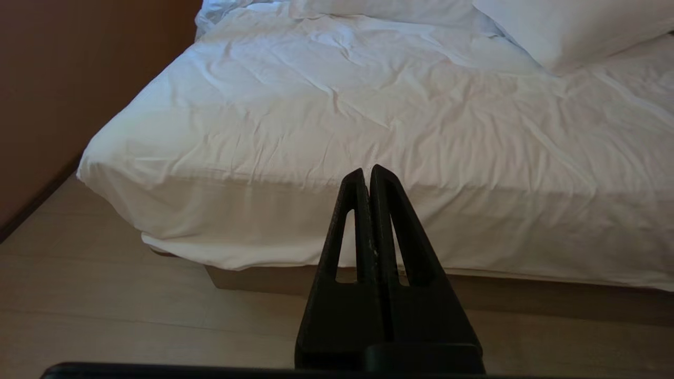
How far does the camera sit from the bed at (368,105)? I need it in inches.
31 inches
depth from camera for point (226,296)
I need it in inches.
43 inches
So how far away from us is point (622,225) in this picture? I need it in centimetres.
62 centimetres
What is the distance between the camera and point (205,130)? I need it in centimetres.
74 centimetres
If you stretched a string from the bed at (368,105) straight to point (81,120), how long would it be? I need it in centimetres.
153 centimetres
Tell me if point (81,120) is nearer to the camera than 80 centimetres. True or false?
False
